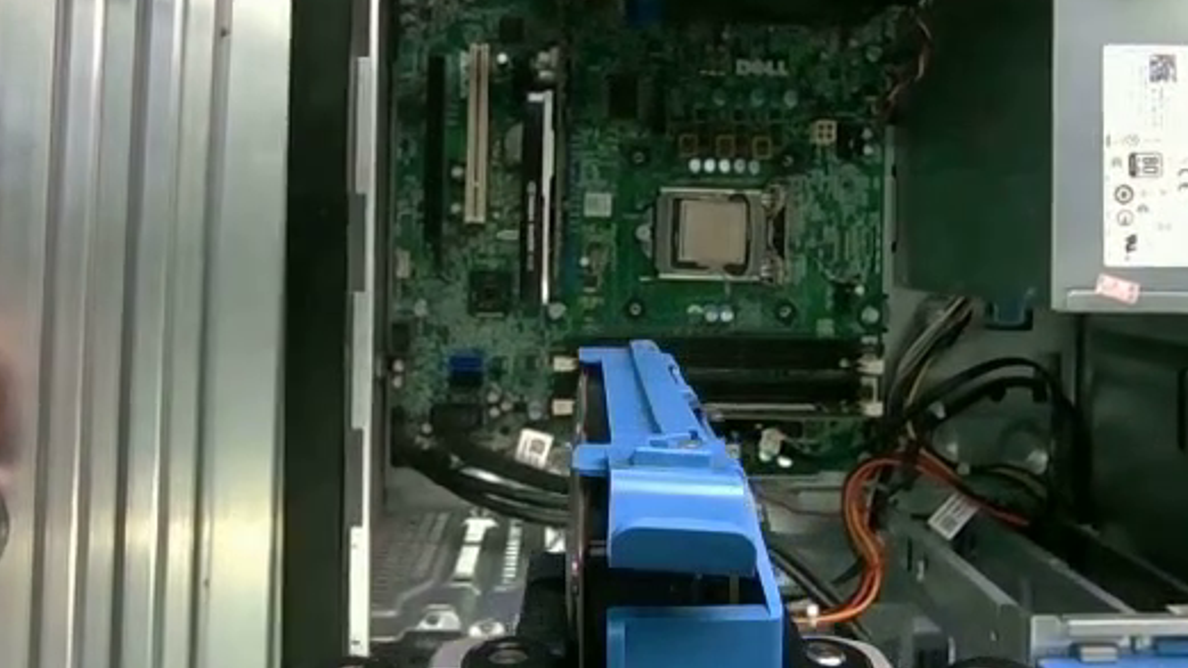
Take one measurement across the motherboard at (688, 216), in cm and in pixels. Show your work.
Real size: about 24.2 cm
Edge pixels: (396, 207), (884, 223)
Size in pixels = sqrt((884 - 396)^2 + (223 - 207)^2) = 488 px
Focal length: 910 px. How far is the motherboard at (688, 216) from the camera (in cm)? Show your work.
Depth = focal length * real size / size in pixels = 910 * 24.2 / 488 = 45.1 cm
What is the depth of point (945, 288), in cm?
40.3
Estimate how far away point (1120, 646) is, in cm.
30.8
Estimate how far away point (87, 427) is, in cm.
45.1
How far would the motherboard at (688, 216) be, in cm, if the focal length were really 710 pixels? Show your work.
Depth = focal length * real size / size in pixels = 710 * 24.2 / 488 = 35.2 cm
